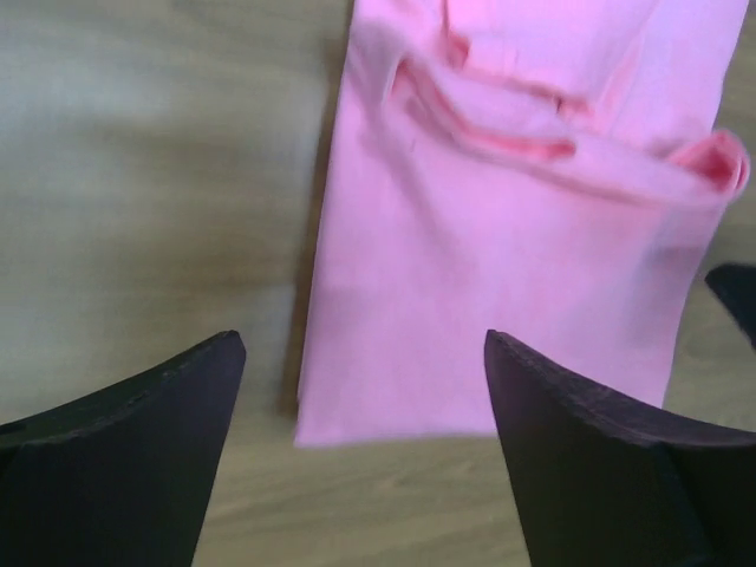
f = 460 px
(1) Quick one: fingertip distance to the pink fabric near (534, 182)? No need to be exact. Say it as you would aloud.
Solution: Thirteen centimetres
